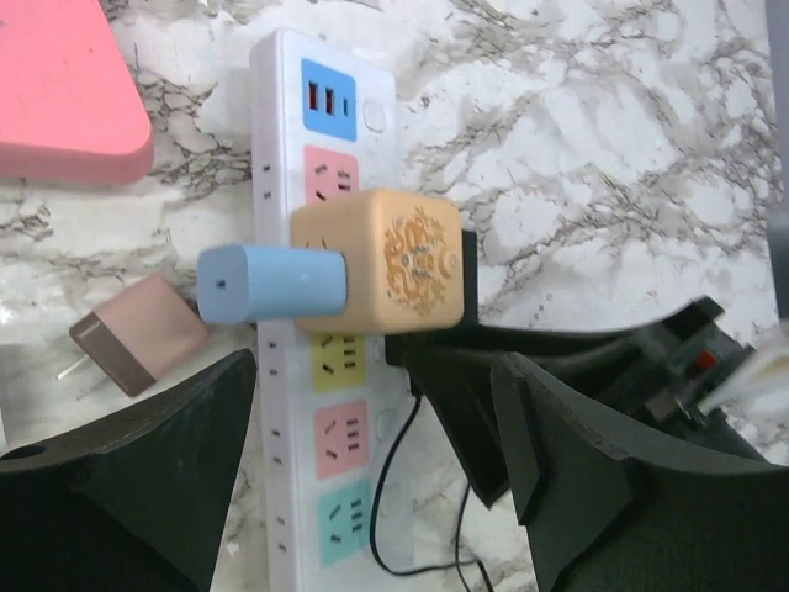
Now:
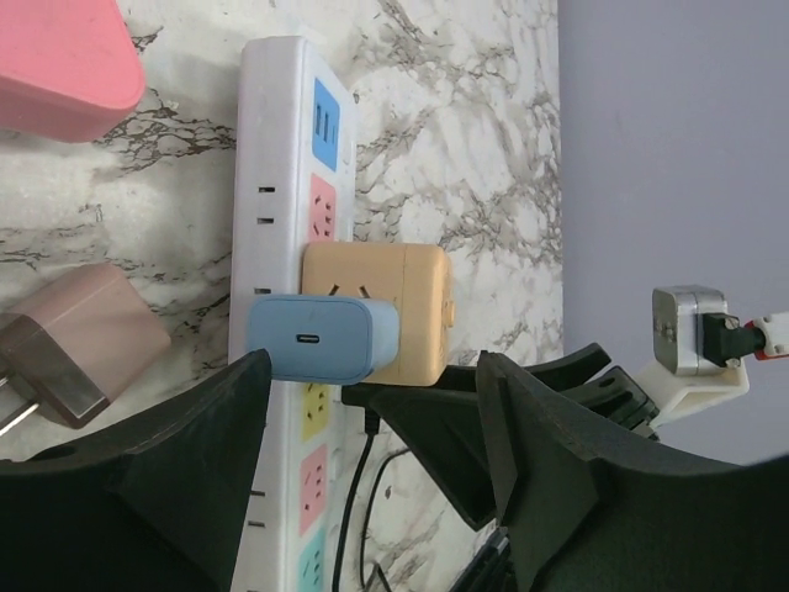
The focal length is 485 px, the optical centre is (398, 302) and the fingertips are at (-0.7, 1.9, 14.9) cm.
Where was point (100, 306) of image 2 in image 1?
[145, 305]
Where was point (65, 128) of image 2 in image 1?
[115, 176]
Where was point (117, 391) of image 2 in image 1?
[161, 371]
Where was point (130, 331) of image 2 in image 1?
[170, 323]
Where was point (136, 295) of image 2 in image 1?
[178, 295]
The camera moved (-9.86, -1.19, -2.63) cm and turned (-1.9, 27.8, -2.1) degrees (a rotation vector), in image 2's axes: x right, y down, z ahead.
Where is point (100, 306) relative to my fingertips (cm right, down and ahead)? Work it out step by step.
Same point in image 1: (145, 305)
Lens distortion: small
With the camera's turn undone = (145, 305) rotated by (1.9, -27.8, 2.1) degrees = (-304, 265)
Parallax in x = -304 - 100 = -404 px
Pixels from centre = -304 - 398 = -702 px
Depth = (focal length × move right - pixels from centre × move ahead) / parallax = (485 × (-9.86) - (-702) × (-2.63)) / (-404) = (-4782.1 - 1846.26) / (-404) = -6628.36 / (-404) = 16.4 cm
Right of the camera = (x - centre x) × depth / focal length = (100 - 398) × 16.4 / 485 = -10.1 cm
Down from the camera = (y - centre y) × depth / focal length = (306 - 302) × 16.4 / 485 = 0.1 cm
From the fingertips = (right, down, depth) - fingertips = (-10.1, 0.1, 16.4) - (-0.7, 1.9, 14.9) = (-9.4, -1.8, 1.5) cm
Between the fingers? no
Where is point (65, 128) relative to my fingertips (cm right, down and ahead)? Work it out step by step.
Same point in image 1: (115, 176)
Lens distortion: small
With the camera's turn undone = (115, 176) rotated by (1.9, -27.8, 2.1) degrees = (-379, 49)
Parallax in x = -379 - 65 = -444 px
Pixels from centre = -379 - 398 = -777 px
Depth = (focal length × move right - pixels from centre × move ahead) / parallax = (485 × (-9.86) - (-777) × (-2.63)) / (-444) = (-4782.1 - 2043.51) / (-444) = -6825.61 / (-444) = 15.4 cm
Right of the camera = (x - centre x) × depth / focal length = (65 - 398) × 15.4 / 485 = -10.6 cm
Down from the camera = (y - centre y) × depth / focal length = (128 - 302) × 15.4 / 485 = -5.5 cm
From the fingertips = (right, down, depth) - fingertips = (-10.6, -5.5, 15.4) - (-0.7, 1.9, 14.9) = (-9.9, -7.4, 0.5) cm
Between the fingers? no
